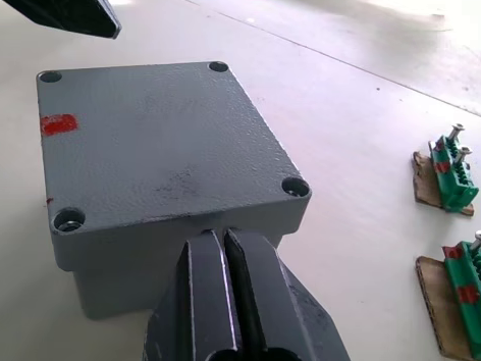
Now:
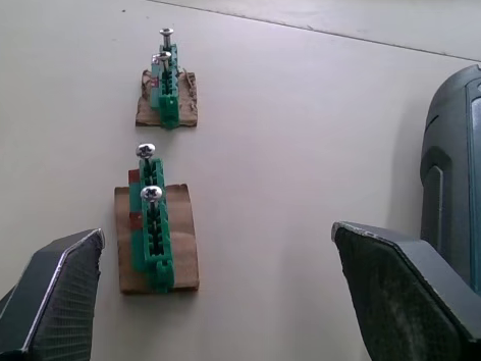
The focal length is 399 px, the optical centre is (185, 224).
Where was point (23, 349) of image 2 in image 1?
on the gripper
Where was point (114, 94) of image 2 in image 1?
[389, 166]
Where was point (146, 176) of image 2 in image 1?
[472, 258]
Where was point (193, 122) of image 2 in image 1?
[470, 212]
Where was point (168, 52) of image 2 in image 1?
[455, 145]
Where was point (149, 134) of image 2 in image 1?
[429, 211]
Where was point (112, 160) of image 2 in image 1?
[402, 228]
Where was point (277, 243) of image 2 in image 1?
out of view
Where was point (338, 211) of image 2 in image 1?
out of view
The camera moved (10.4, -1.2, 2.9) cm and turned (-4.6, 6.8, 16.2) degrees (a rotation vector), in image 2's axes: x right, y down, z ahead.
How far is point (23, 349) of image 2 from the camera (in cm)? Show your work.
In image 1: it moves with the camera, so can't triangulate
Depth by eye: about 5.9 cm
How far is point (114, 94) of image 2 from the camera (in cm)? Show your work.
In image 1: (389, 166)
Lens distortion: small
Without the rotation = (389, 166) rotated by (4.6, -6.8, -16.2) degrees = (309, 90)
Parallax in x = 309 - 114 = 195 px
Pixels from centre = 309 - 185 = 124 px
Depth = (focal length * move right - pixels from centre * move ahead) / parallax = (399 * 10.4 - 124 * 2.9) / 195 = (4149.6 - 359.6) / 195 = 3790 / 195 = 19.4 cm
